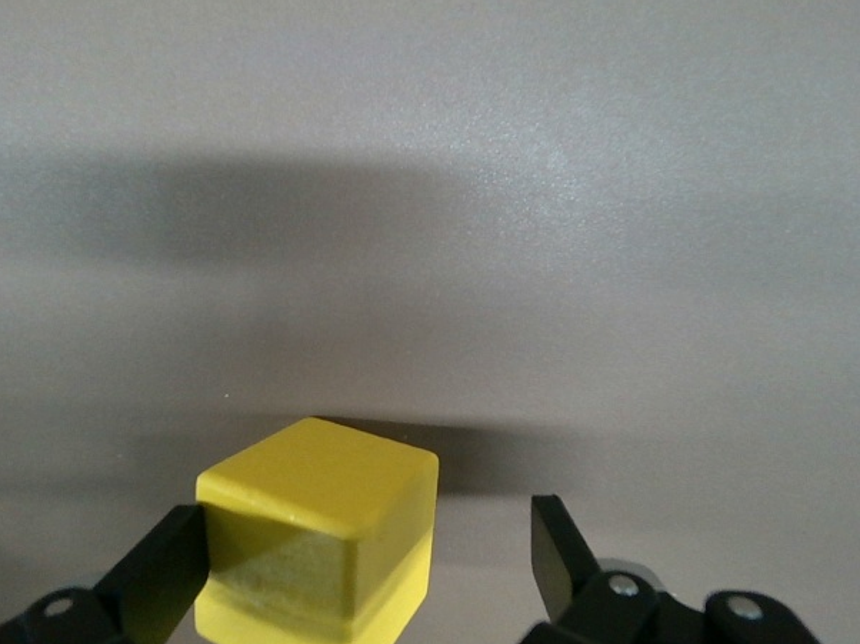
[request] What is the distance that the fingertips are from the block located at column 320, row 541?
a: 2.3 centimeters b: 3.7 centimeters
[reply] b: 3.7 centimeters
